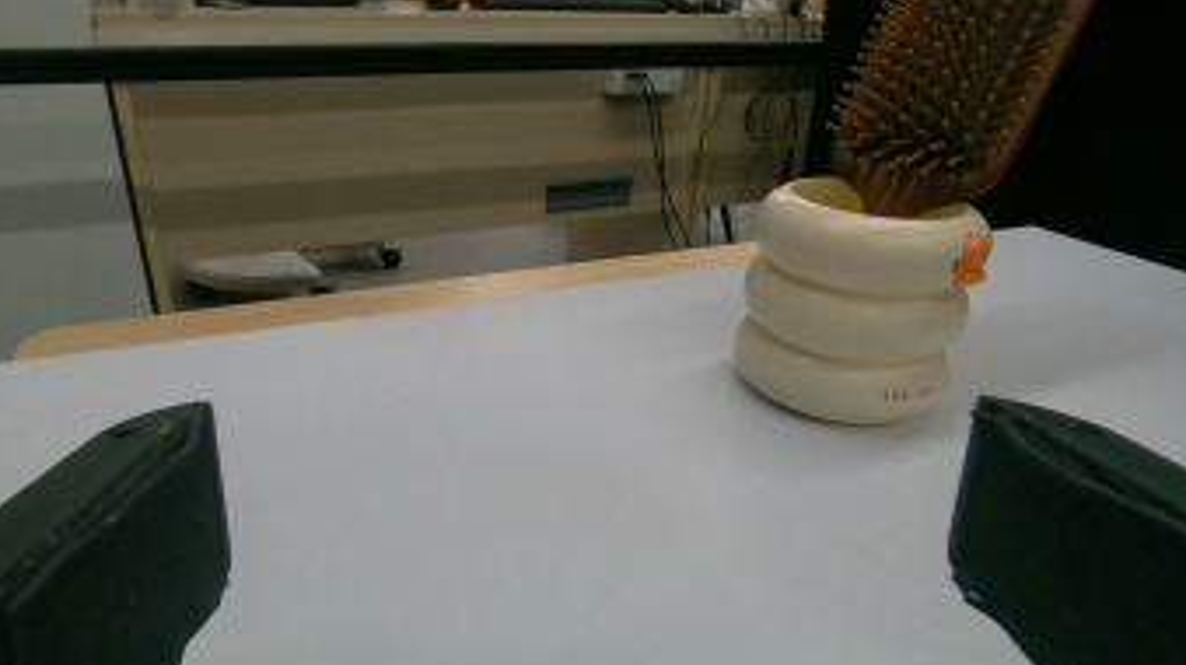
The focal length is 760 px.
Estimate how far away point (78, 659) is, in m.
0.063
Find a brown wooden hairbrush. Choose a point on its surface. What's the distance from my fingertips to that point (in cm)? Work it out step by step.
Where the fingertips would meet: at (573, 432), depth: about 11.4 cm
Brown wooden hairbrush: at (977, 22), depth: about 33.8 cm
Forward = object depth - fingertip depth = 33.8 - 11.4 = 22.4 cm
Right of the fingertips: about 20.1 cm
Down from the fingertips: about -16.9 cm
Straight-line distance = sqrt(forward^2 + right^2 + down^2) = sqrt(22.4^2 + 20.1^2 + (-16.9)^2) = 34.5 cm
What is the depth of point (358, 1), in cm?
152.1
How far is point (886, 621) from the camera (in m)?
0.250
